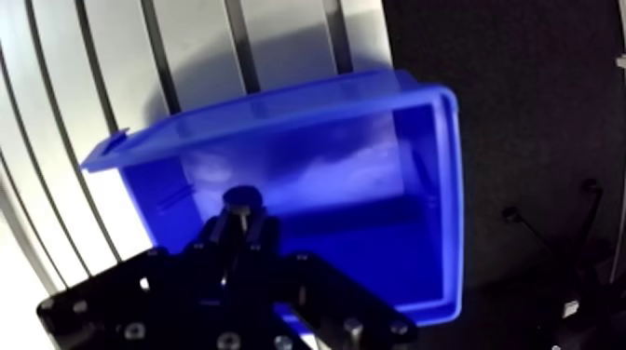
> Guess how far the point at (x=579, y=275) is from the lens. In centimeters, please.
121 cm
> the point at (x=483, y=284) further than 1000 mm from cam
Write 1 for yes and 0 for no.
1
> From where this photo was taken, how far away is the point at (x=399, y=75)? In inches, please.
6 in
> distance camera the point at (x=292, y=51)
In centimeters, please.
17 cm
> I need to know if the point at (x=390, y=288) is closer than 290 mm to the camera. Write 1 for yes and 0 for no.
1
